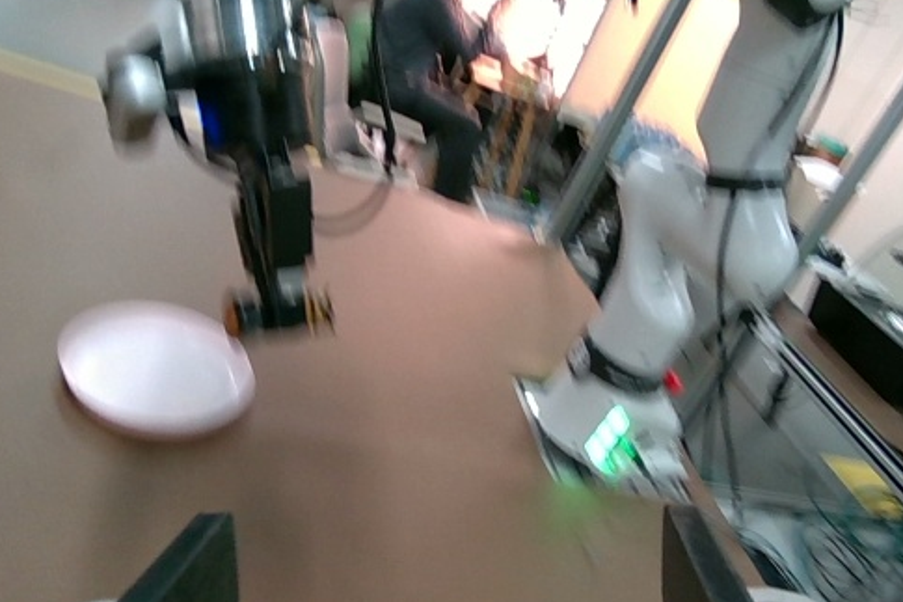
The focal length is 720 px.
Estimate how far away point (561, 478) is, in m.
0.898
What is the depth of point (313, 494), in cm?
70.7
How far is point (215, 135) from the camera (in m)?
0.477
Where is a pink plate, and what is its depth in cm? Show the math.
Position in the image: (155, 371)
Edge pixels: (60, 370), (252, 370)
Apparent size = 252 − 60 = 192 px
Physical size ≈ 18.6 cm
Depth = focal length × physical size / apparent size = 720 × 18.6 / 192 = 69.8 cm
